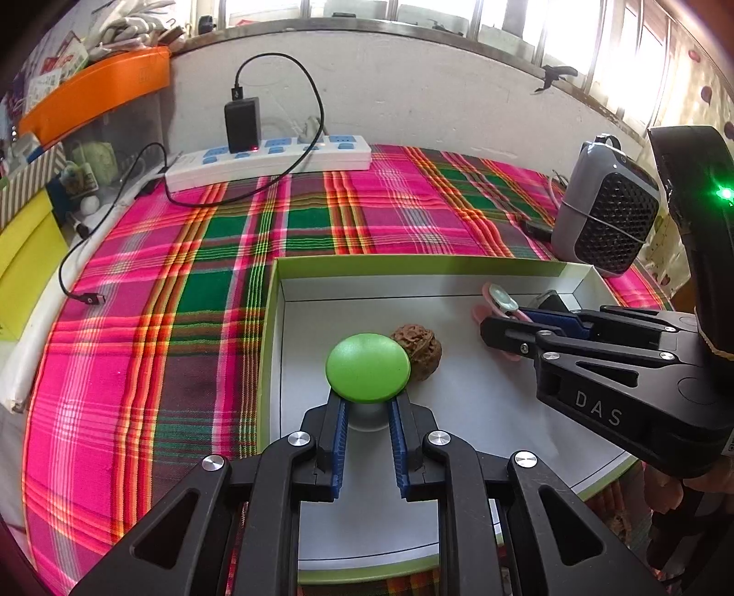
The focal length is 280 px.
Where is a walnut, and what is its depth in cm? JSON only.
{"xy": [421, 346], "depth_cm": 12.8}
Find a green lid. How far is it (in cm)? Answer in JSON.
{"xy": [368, 367], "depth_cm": 10.7}
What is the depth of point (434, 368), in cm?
13.2
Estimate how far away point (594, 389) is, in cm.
7.0
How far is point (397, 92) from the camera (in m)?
0.356
